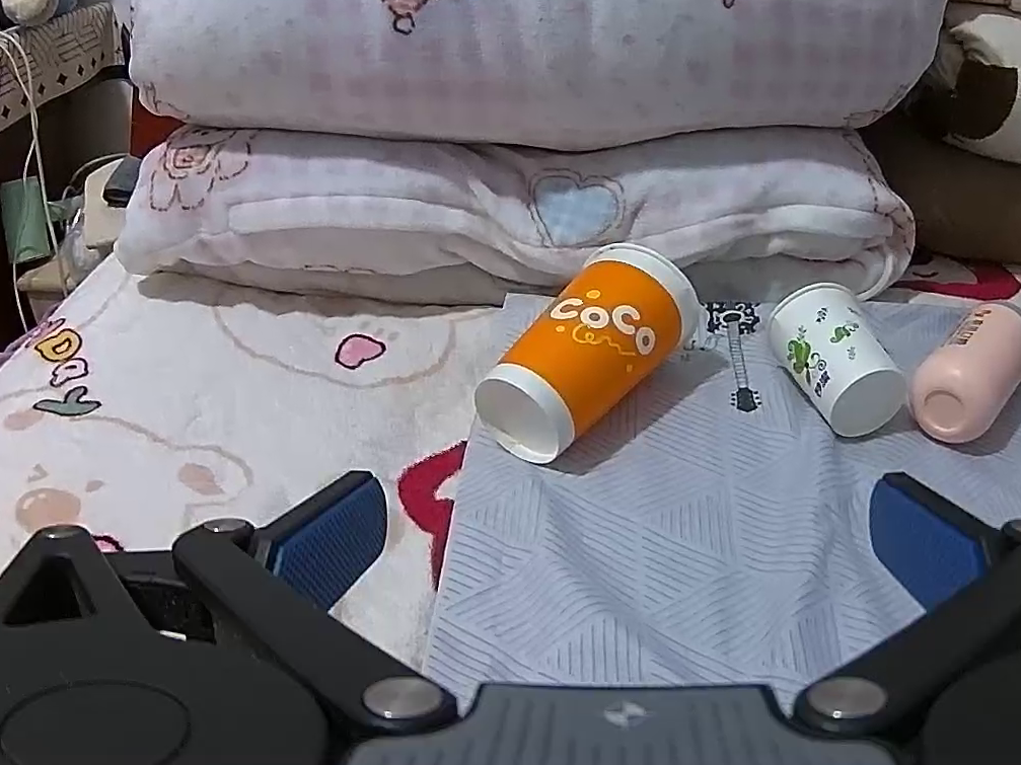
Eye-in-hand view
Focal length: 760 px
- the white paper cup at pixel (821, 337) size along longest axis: 97 mm
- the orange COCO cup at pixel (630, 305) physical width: 66 mm
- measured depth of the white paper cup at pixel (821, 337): 431 mm
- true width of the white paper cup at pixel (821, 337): 54 mm
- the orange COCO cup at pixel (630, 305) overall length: 148 mm
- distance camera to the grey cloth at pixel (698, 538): 364 mm
